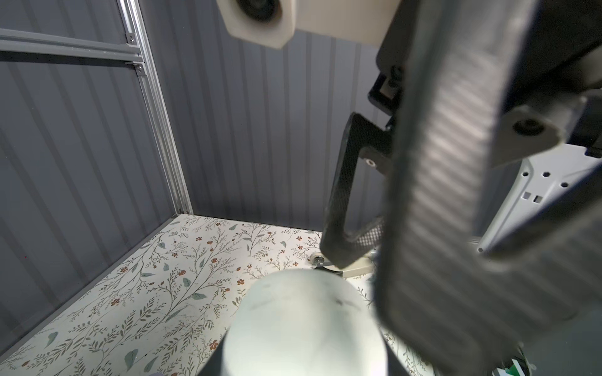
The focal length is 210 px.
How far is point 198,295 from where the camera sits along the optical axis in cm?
45.9

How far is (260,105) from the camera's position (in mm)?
576

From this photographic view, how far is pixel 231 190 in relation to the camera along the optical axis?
714 mm

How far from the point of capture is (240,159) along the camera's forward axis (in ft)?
2.163

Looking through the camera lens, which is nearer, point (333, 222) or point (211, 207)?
point (333, 222)

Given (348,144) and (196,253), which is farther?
(196,253)

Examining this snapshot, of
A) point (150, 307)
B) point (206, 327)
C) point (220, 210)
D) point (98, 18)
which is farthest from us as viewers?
point (220, 210)

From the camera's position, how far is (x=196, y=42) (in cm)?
54.1

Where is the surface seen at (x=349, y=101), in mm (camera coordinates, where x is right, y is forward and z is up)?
(123, 530, 202)

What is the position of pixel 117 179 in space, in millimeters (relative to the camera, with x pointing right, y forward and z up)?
(-479, 550, 20)

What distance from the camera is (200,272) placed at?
51.3 cm

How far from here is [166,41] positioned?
0.555 meters

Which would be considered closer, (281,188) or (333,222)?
(333,222)

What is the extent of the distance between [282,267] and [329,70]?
0.467m

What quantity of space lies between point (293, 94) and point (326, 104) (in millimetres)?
87

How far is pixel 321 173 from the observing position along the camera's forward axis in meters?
0.625

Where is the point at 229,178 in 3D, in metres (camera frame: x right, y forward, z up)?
(-0.237, 0.695, 0.029)

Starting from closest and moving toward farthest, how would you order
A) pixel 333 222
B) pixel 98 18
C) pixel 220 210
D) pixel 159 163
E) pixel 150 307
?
pixel 333 222
pixel 150 307
pixel 98 18
pixel 159 163
pixel 220 210

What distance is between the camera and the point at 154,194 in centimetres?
66.7

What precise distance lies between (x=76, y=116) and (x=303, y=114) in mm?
505

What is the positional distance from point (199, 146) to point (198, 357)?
0.519m

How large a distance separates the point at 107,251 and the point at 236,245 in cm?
32.0

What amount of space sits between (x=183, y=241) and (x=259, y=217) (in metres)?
0.238
